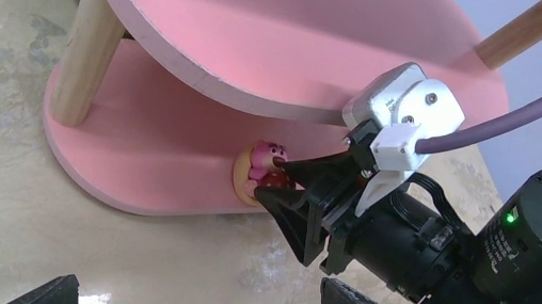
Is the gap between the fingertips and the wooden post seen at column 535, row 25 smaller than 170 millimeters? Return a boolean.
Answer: false
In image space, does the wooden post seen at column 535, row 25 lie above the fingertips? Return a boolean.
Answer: true
